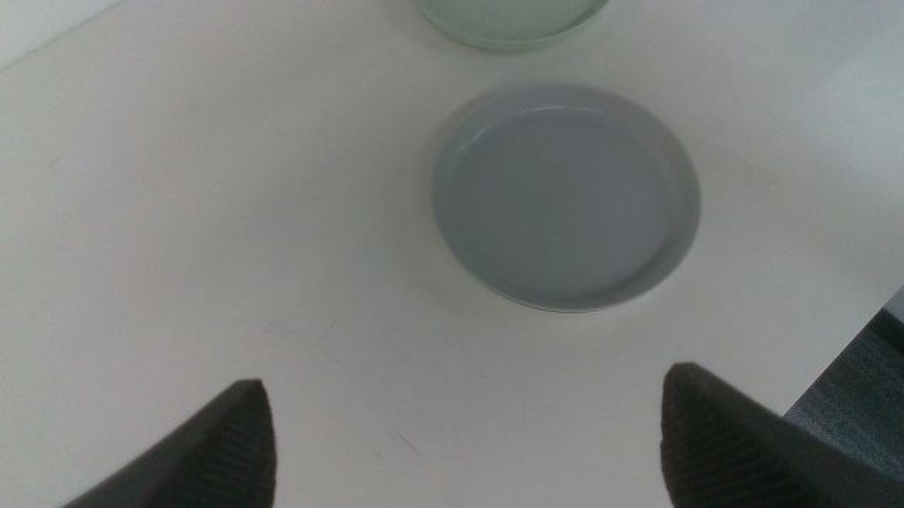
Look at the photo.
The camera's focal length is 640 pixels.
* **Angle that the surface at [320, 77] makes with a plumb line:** 90 degrees
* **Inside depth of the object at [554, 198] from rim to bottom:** 1.1 centimeters
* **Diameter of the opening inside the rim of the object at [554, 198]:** 17.0 centimeters
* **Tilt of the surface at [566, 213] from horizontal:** 1 degree
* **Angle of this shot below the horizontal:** 63 degrees
